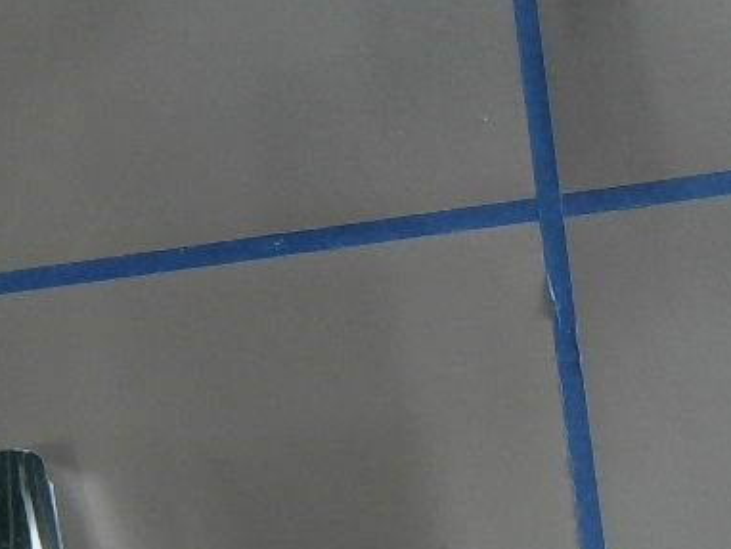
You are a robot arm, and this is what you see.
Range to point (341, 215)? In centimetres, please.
38.6 centimetres

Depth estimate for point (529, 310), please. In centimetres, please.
37.1 centimetres

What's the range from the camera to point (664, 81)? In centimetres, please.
37.0 centimetres

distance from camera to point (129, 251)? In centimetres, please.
39.9 centimetres

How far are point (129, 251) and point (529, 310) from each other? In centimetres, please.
17.7 centimetres

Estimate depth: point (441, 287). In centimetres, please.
37.7 centimetres

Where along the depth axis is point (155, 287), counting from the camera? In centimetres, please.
39.6 centimetres

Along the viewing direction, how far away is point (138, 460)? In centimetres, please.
39.2 centimetres

